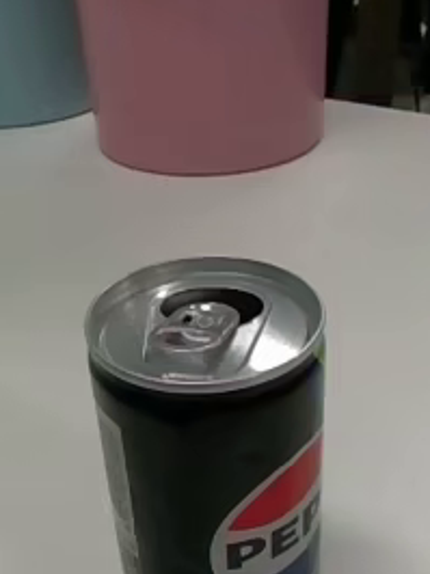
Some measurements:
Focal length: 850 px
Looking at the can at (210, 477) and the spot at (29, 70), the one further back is the spot at (29, 70).
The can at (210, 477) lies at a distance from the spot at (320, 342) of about 3.6 centimetres.
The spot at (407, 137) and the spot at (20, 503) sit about 36.9 centimetres from each other.
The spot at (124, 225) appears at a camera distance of 45.6 centimetres.
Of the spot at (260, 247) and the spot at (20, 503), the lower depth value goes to the spot at (20, 503).
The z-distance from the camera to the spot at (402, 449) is 29.1 centimetres.
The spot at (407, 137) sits 54.7 centimetres from the camera.
